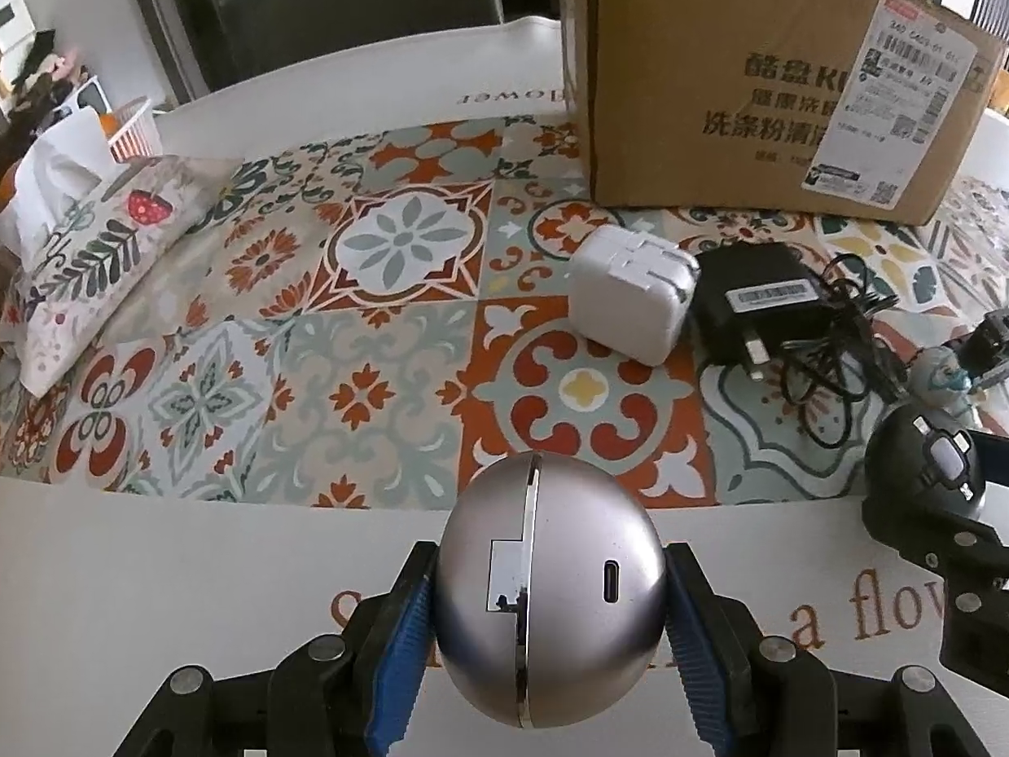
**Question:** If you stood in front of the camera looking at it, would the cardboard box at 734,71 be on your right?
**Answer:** No.

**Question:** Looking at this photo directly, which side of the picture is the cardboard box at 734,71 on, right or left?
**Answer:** Right.

